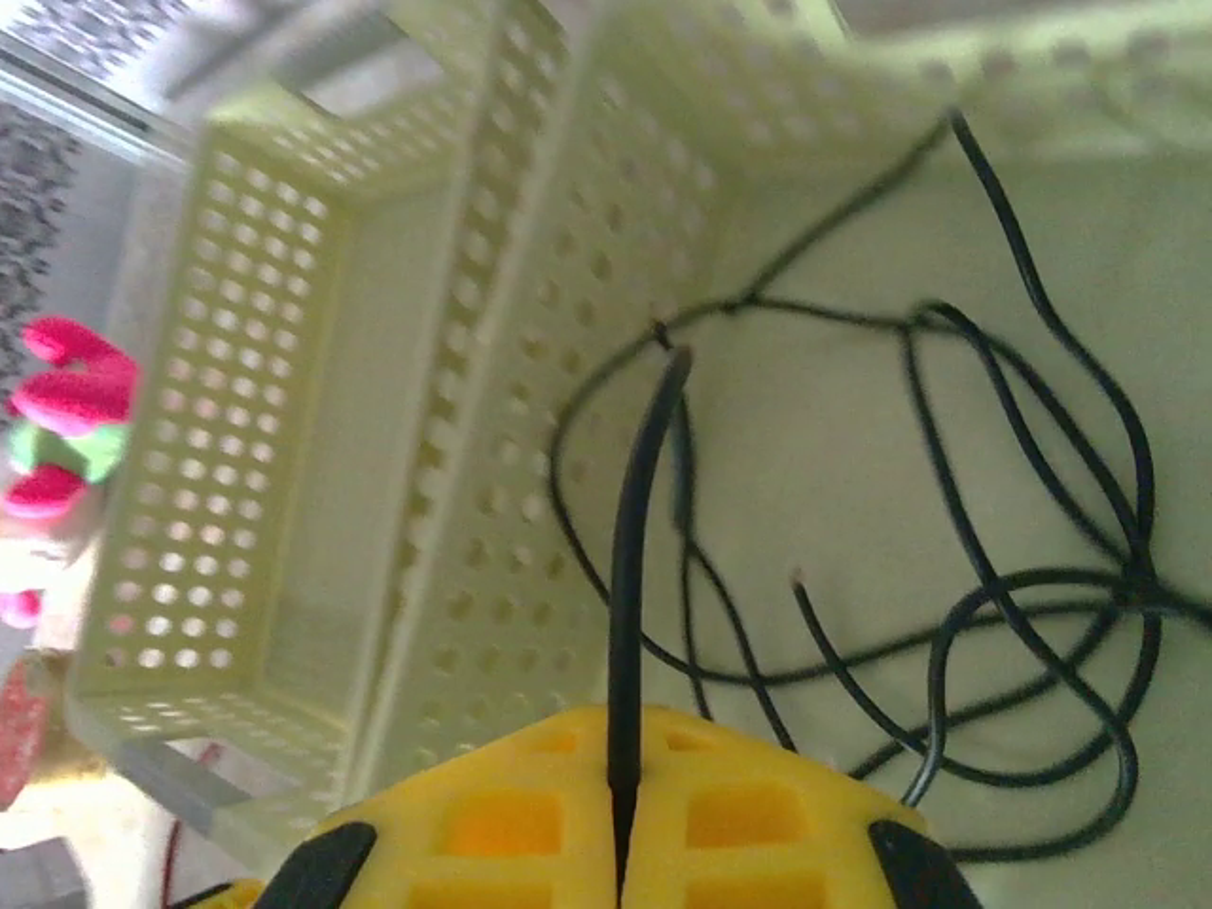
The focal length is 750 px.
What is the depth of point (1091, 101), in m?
0.18
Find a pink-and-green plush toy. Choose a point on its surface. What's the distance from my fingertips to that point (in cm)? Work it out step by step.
Where the fingertips would meet: at (611, 743), depth ≈ 9.3 cm
Pink-and-green plush toy: at (69, 408), depth ≈ 45.8 cm
Forward = object depth - fingertip depth = 45.8 - 9.3 = 36.5 cm
Right of the fingertips ≈ -33.5 cm
Down from the fingertips ≈ -6.9 cm
Distance = sqrt(forward^2 + right^2 + down^2) = sqrt(36.5^2 + (-33.5)^2 + (-6.9)^2) = 50.0 cm
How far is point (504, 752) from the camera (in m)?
0.08
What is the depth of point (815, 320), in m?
0.23
